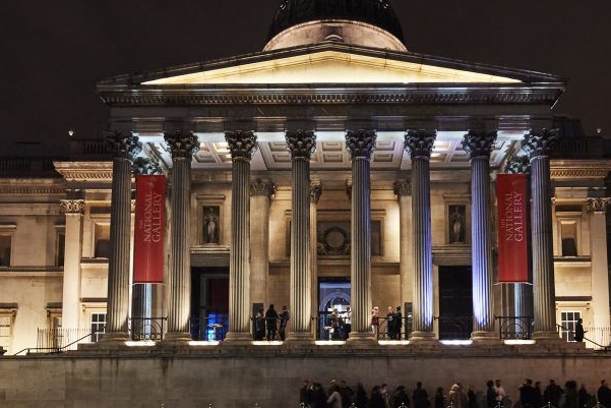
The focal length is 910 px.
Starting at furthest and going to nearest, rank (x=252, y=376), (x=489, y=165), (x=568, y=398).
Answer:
(x=489, y=165), (x=252, y=376), (x=568, y=398)

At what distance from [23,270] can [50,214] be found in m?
3.58

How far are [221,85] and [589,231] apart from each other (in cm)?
2276

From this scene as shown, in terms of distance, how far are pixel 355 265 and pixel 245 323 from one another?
4.98 meters

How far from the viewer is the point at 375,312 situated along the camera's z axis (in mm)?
37328

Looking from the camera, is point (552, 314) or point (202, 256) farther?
point (202, 256)

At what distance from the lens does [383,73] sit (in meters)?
38.5

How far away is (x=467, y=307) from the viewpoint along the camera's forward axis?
44.5m

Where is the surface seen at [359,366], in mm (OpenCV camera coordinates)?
(2032, 6132, 33912)

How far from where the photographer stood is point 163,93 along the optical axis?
37952 millimetres

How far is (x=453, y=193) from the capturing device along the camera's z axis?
46.0 metres

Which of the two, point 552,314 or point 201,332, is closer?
point 552,314

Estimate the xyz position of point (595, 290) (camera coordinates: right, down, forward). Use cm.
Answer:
(1555, 463, 4811)

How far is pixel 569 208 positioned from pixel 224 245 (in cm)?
1912

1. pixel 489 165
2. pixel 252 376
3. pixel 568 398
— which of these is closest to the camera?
pixel 568 398

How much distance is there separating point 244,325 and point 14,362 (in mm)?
8700

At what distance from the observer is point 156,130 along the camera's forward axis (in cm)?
3818

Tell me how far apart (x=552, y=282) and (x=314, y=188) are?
520 inches

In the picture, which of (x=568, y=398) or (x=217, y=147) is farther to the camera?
(x=217, y=147)

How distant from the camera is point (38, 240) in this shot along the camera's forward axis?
5343 cm

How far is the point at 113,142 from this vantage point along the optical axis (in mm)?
38148

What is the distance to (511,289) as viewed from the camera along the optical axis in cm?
4007

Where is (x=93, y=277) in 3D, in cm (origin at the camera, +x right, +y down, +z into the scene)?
(-1166, 402, 4992)
